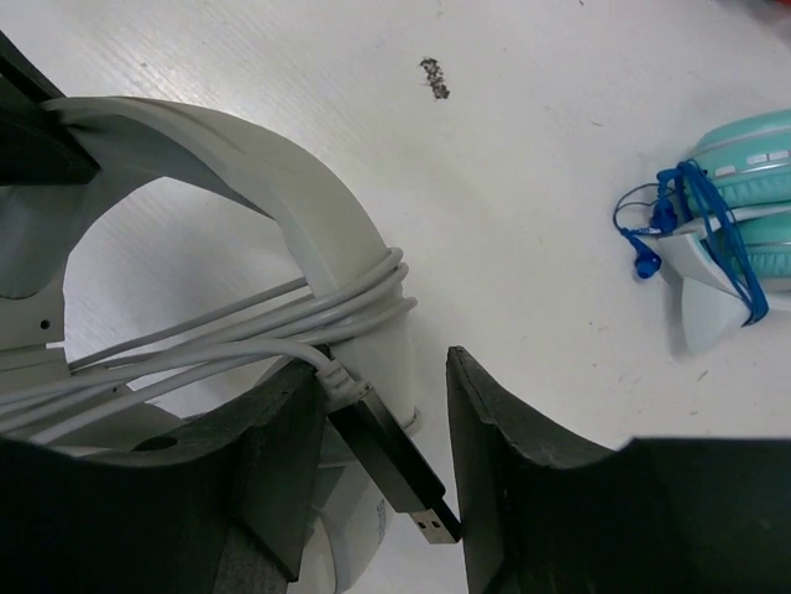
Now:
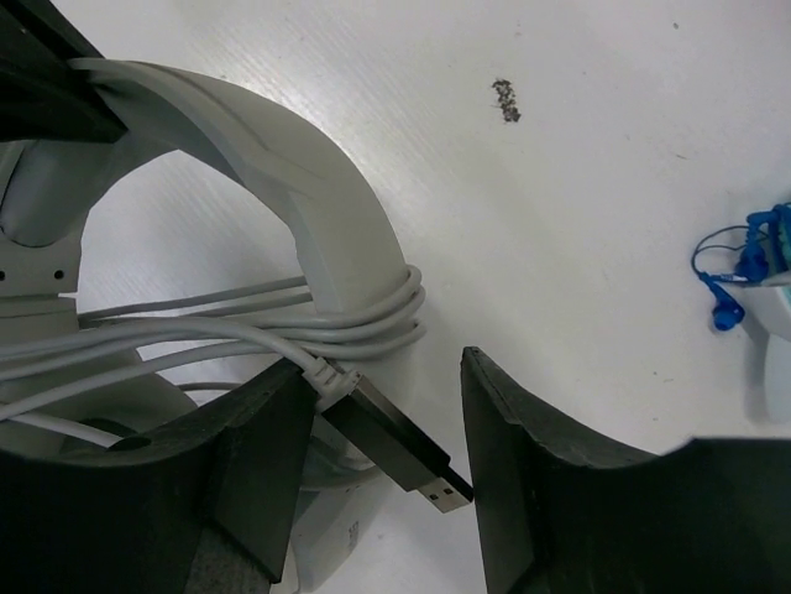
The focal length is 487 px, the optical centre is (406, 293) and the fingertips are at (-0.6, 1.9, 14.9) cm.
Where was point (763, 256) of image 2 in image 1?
[672, 209]
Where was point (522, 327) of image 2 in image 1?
[470, 294]
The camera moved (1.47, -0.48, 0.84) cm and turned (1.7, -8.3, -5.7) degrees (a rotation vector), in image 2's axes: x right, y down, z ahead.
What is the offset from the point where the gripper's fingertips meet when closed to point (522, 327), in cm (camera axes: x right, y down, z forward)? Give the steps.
Match in image 1: (470, 294)
Lens distortion: small
Without the rotation = (470, 294) rotated by (-1.7, 8.3, 5.7) degrees = (542, 319)
Parallax in x = 542 − 522 = 20 px
Pixels from centre = 542 − 406 = 136 px
Depth = (focal length × move right − pixels from centre × move ahead) ÷ parallax = (487 × 1.47 − 136 × 0.84) ÷ 20 = (715.89 − 114.24) ÷ 20 = 601.65 ÷ 20 = 30.1 cm
Right of the camera = (x − centre x) × depth ÷ focal length = (522 − 406) × 30.1 ÷ 487 = 7.2 cm
Down from the camera = (y − centre y) × depth ÷ focal length = (327 − 293) × 30.1 ÷ 487 = 2.1 cm
From the fingertips = (right, down, depth) − fingertips = (7.2, 2.1, 30.1) − (-0.6, 1.9, 14.9) = (7.8, 0.2, 15.2) cm
Between the fingers? no
